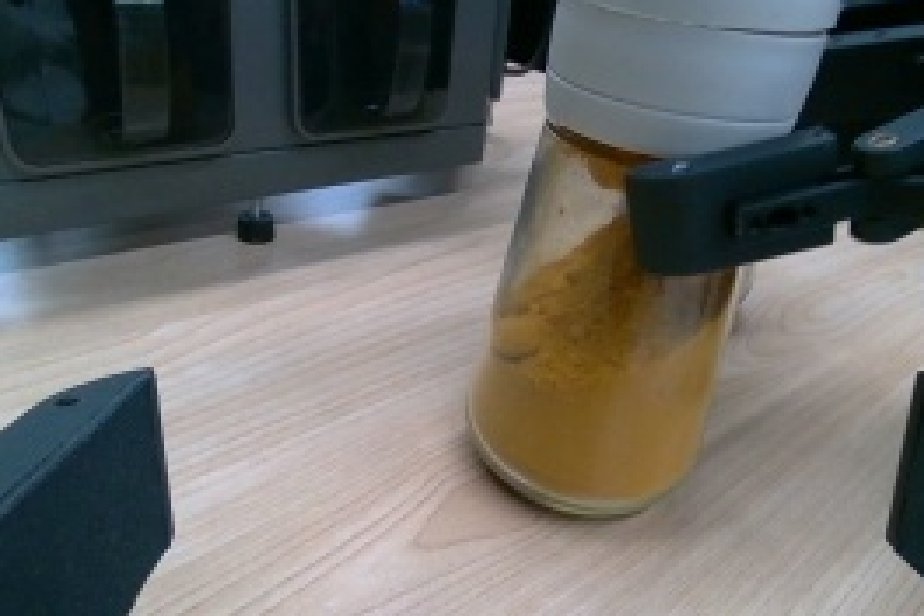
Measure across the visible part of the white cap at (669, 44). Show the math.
Physical size: about 5.5 cm
Edges: (554, 25), (813, 68)
Size in the image = sqrt((813 - 554)^2 + (68 - 25)^2) = 263 px
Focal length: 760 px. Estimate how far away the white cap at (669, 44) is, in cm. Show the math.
Distance from the camera = focal length * physical size / size in the image = 760 * 5.5 / 263 = 15.9 cm
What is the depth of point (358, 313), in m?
0.299
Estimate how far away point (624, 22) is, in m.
0.153
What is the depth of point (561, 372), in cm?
19.5
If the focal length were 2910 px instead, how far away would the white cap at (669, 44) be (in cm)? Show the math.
Distance from the camera = focal length * physical size / size in the image = 2910 * 5.5 / 263 = 60.9 cm
